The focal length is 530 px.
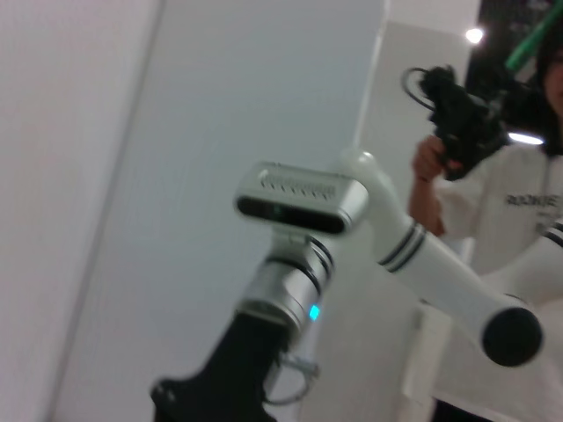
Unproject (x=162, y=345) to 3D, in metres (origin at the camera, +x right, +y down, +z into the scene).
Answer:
(-0.187, 0.217, 0.884)

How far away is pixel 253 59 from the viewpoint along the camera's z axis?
36.75 inches

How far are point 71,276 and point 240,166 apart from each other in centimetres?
32.2

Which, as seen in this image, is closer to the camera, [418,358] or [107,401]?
[107,401]

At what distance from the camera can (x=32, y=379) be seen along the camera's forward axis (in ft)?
2.62

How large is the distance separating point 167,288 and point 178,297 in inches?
0.91

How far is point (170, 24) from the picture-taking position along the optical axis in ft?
3.12

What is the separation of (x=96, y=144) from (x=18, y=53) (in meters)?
0.23

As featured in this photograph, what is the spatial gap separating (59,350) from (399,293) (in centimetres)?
136.0

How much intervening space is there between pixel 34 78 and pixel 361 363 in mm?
1592

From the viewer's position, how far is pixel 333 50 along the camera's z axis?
0.93 m

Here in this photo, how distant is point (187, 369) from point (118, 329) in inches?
5.27

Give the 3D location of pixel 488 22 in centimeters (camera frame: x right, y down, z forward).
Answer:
(221.0, -199.7, 563.1)

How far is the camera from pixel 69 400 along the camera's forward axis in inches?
34.80

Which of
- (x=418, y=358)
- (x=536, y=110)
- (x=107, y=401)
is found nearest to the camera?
(x=107, y=401)

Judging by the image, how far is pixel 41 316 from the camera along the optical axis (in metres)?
0.79

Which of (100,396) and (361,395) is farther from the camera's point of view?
(361,395)

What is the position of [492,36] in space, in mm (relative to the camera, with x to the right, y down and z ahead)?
(2281, -1878, 5717)

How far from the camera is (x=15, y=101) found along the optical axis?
0.62 meters

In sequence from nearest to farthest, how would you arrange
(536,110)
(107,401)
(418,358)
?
(107,401), (536,110), (418,358)

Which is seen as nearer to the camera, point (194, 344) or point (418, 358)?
point (194, 344)

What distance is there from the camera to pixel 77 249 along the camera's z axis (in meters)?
0.85

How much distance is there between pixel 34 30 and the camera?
63.4 cm
